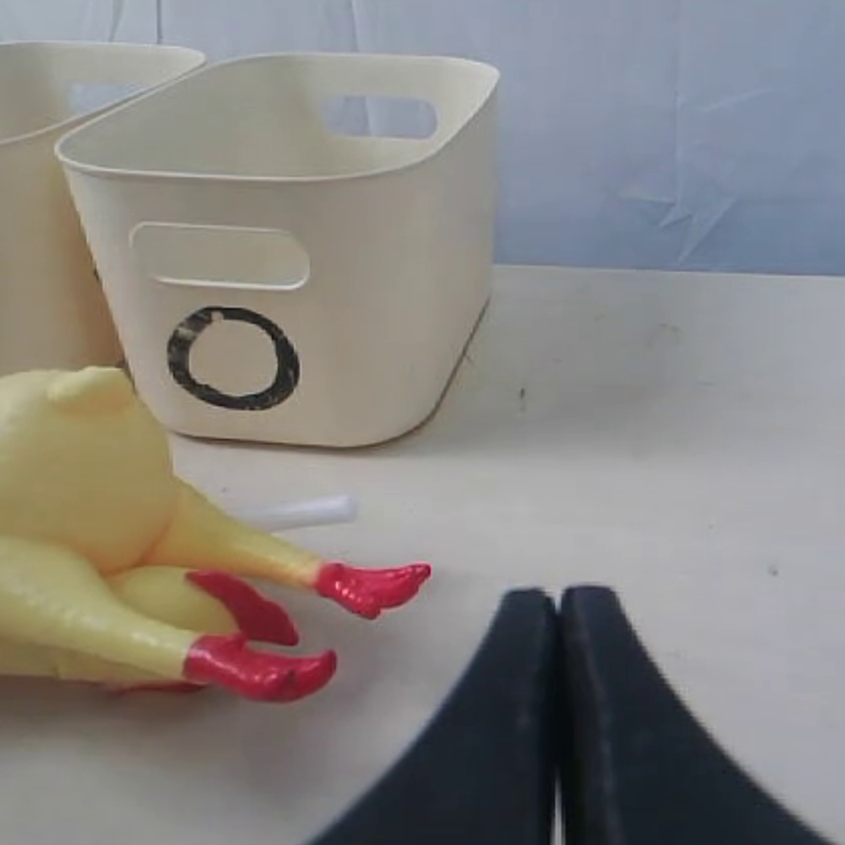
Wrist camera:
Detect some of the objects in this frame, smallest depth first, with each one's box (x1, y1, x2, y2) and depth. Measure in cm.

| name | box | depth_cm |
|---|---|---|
| white marker | [233, 493, 358, 533] | 45.8 |
| beige plastic bin | [56, 54, 499, 447] | 46.5 |

